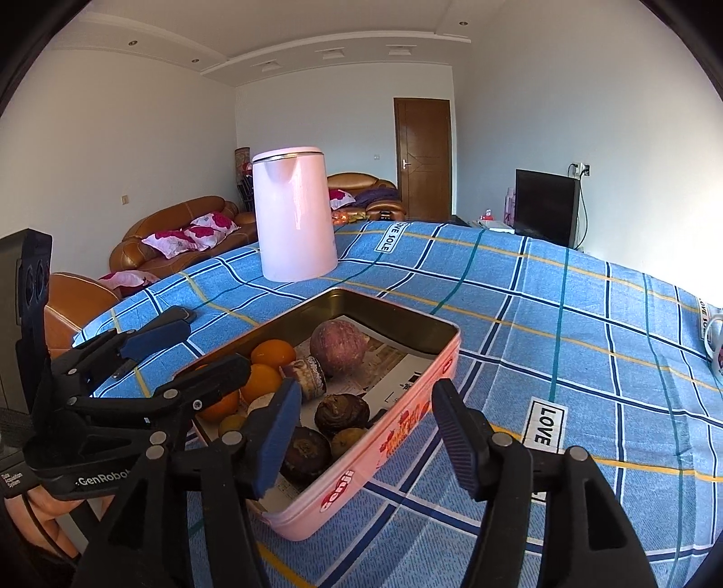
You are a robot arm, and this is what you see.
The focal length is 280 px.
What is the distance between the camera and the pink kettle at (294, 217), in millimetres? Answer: About 400 millimetres.
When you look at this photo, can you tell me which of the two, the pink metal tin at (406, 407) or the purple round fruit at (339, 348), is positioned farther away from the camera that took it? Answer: The purple round fruit.
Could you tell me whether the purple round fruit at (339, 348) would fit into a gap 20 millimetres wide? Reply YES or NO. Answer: NO.
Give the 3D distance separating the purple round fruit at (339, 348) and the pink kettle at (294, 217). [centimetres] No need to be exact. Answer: About 27 centimetres.
